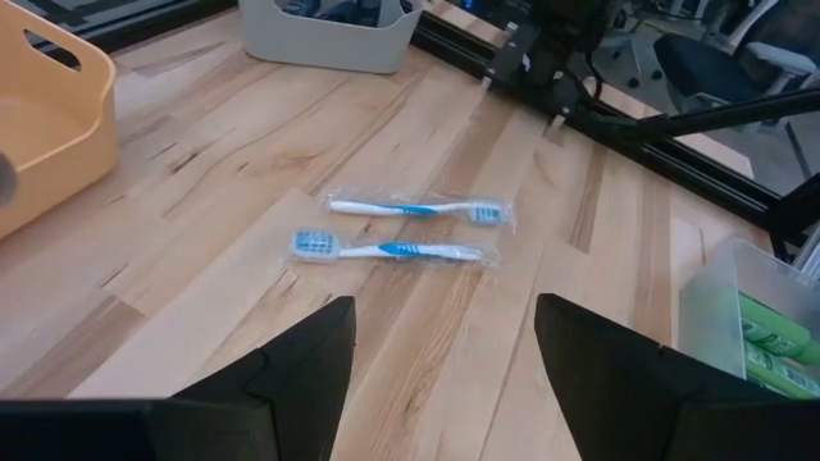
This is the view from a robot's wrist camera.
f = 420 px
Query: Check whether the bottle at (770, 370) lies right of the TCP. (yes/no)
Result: yes
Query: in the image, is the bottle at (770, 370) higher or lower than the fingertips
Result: lower
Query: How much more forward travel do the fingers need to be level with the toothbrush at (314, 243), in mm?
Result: about 189 millimetres
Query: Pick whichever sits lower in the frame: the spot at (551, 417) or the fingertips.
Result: the spot at (551, 417)
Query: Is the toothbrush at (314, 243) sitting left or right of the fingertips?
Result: left
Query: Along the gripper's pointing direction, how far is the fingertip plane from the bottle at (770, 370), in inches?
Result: about 7.2 inches
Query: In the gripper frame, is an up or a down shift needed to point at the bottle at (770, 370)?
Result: down
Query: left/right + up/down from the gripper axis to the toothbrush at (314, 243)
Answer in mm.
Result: 83 millimetres to the left; 55 millimetres down
